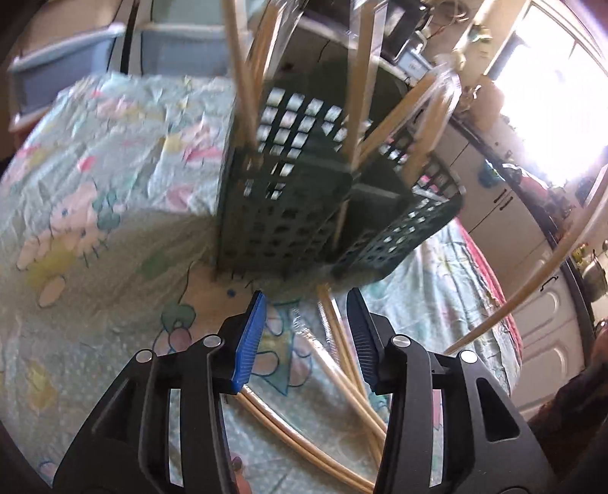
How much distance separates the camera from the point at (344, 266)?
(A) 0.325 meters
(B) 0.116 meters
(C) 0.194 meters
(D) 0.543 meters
C
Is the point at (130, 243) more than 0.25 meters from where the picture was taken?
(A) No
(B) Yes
A
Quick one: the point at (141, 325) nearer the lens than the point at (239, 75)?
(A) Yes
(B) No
B
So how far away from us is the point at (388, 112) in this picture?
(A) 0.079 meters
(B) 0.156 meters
B
